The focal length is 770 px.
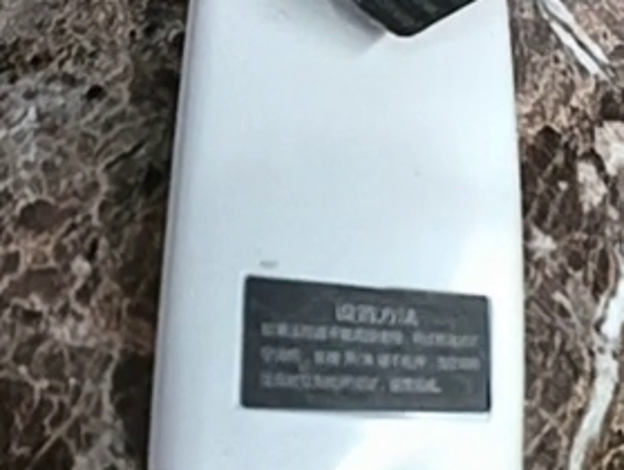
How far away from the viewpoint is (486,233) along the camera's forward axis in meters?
0.11

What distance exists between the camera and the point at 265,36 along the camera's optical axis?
10.7 centimetres

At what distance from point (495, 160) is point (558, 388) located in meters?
0.05

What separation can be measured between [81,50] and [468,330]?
0.248 ft

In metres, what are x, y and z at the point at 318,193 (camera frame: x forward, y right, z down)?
(0.104, 0.001, -0.006)

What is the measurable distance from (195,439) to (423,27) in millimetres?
64

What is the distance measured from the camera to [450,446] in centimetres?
10.2

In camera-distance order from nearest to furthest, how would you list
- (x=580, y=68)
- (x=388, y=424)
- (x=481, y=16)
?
(x=388, y=424) → (x=481, y=16) → (x=580, y=68)

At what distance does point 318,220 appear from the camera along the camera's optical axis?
0.338 feet

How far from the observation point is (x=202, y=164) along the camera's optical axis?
10.1cm

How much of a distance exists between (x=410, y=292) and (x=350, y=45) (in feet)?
0.12

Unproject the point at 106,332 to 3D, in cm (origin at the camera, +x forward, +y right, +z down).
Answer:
(10.9, -3.0, 1.4)

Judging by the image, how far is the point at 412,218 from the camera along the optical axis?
10.8 centimetres

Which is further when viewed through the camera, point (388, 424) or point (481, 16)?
point (481, 16)

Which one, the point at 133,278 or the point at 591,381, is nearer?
the point at 133,278

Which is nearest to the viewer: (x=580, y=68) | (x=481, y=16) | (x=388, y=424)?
(x=388, y=424)

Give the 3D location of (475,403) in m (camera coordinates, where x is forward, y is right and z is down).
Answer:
(0.105, 0.023, 0.024)

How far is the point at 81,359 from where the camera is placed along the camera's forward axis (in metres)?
0.11

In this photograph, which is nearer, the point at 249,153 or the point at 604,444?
the point at 249,153

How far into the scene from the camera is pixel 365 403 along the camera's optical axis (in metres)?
0.10

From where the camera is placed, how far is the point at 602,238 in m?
0.15

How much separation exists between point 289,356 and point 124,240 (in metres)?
0.03

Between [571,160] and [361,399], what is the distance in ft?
0.26
